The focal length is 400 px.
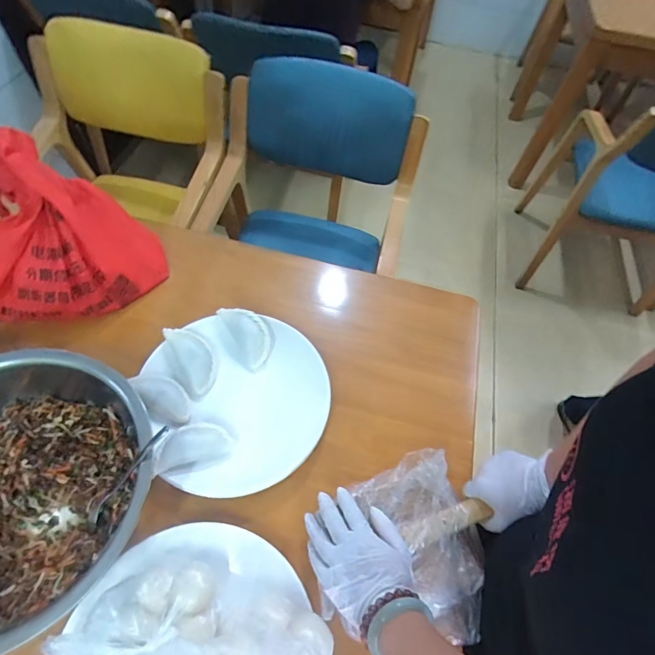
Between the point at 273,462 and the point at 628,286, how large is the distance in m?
1.857

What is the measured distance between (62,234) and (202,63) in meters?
0.706

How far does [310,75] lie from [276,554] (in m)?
1.110

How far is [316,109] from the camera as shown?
114.4cm

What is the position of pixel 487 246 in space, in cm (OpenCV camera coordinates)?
(72.3, -36.2, 180.0)

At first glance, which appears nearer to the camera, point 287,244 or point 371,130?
point 371,130

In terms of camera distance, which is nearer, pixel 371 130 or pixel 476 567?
pixel 476 567

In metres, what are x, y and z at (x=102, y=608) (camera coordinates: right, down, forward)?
(-0.249, 0.311, 0.430)

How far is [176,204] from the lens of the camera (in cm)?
130.6

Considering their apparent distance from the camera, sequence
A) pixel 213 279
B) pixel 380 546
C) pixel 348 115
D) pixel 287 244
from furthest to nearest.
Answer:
pixel 287 244 → pixel 348 115 → pixel 213 279 → pixel 380 546

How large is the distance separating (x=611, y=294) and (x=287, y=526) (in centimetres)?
185.8

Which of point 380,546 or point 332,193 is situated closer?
point 380,546

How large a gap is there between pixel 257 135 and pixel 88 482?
1027mm

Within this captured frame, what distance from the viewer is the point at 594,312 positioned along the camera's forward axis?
1.822m

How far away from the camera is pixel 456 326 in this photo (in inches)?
29.29

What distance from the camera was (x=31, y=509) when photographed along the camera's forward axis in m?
0.476

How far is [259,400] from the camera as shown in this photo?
0.627 metres

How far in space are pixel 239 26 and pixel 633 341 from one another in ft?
6.592

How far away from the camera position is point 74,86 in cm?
118.0

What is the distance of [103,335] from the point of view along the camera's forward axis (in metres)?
0.666

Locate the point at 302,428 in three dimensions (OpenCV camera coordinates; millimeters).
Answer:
(-39, 159, 617)

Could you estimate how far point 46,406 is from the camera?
56.2 cm

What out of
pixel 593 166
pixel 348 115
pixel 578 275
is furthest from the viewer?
pixel 578 275
